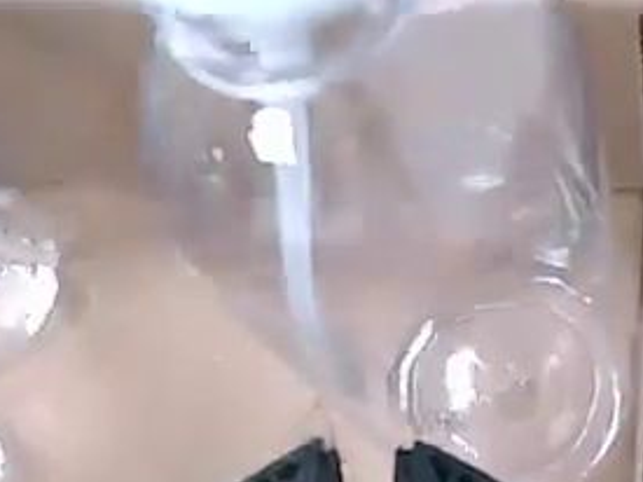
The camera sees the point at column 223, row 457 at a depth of 19.9 centimetres.
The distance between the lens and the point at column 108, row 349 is 21.7 centimetres.
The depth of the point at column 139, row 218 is 23.0 centimetres.
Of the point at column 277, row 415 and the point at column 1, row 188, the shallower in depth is the point at column 277, row 415.
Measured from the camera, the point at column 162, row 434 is 20.5 centimetres away.
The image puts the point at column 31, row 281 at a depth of 22.8 centimetres.
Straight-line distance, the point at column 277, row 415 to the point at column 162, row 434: 2.3 centimetres.
